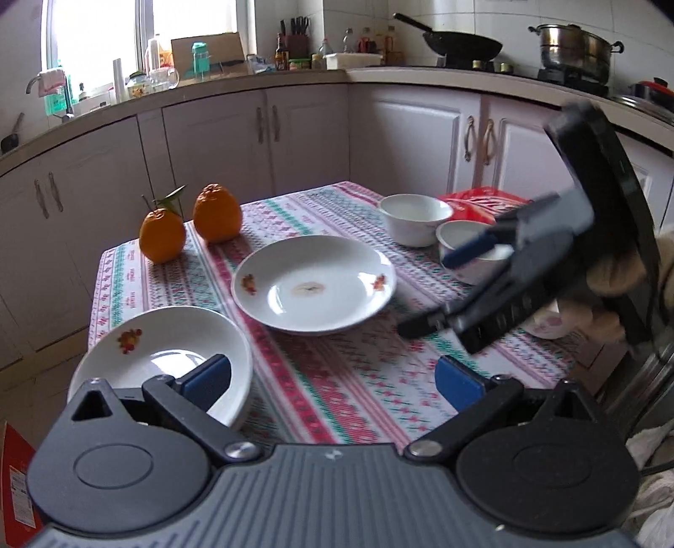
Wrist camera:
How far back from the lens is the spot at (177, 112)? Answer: Roughly 32.9 inches.
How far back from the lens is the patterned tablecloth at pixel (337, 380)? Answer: Roughly 10.6 inches.
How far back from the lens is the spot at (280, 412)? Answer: Roughly 9.6 inches.
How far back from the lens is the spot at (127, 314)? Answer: Roughly 13.3 inches.
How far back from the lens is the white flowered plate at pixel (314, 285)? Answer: Roughly 15.2 inches.
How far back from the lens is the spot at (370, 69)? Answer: Roughly 37.3 inches.
